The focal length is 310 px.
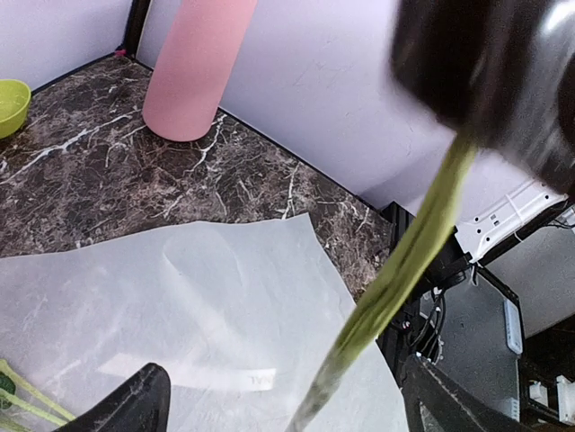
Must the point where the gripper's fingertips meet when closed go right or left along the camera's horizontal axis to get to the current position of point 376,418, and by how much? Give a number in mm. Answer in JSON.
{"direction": "right", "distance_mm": 131}

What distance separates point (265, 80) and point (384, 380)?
1.910ft

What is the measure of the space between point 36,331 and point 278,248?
1.093 feet

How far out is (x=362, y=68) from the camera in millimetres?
516

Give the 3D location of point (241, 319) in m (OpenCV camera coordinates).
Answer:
(-0.046, 0.122, 0.352)

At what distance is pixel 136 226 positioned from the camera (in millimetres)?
364

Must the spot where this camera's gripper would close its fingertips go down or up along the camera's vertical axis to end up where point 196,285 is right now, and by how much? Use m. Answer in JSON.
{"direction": "down", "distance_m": 0.025}

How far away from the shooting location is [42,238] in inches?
11.44

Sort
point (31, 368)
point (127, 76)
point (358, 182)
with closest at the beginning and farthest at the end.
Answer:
point (31, 368)
point (127, 76)
point (358, 182)

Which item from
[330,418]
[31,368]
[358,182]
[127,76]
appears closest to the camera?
[31,368]

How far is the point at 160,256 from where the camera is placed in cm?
34.1

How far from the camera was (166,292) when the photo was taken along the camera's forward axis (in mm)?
327

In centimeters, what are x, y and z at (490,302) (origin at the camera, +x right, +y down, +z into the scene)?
(54.5, 22.1, 64.7)

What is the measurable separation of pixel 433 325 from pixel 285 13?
0.637m

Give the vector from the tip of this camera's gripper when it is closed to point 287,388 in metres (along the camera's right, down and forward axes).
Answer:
(0.007, 0.148, 0.235)

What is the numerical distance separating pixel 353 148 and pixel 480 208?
33.7cm

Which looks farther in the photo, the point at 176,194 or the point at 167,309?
the point at 176,194

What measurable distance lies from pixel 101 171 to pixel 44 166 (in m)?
0.089

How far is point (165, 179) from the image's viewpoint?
1.401ft

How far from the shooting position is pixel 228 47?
1.212 ft

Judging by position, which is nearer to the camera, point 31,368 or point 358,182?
point 31,368

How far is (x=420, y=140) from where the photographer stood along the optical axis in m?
0.568

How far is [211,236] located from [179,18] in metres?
0.293

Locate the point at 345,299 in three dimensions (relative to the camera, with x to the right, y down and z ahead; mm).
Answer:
(98, 122, 442)

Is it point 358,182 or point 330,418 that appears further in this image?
point 358,182

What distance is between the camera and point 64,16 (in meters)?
0.365

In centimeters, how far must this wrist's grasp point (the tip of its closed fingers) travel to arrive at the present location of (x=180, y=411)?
24.6
